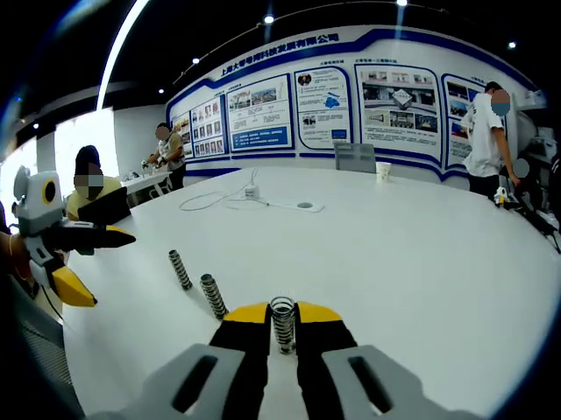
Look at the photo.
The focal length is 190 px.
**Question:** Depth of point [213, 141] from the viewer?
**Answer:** 300 cm

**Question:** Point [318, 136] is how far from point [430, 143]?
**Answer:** 134 cm

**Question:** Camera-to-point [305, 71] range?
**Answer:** 174 cm

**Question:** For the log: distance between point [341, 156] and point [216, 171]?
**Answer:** 245 cm

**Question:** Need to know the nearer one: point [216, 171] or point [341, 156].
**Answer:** point [341, 156]

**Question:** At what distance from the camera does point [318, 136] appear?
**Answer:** 205 cm

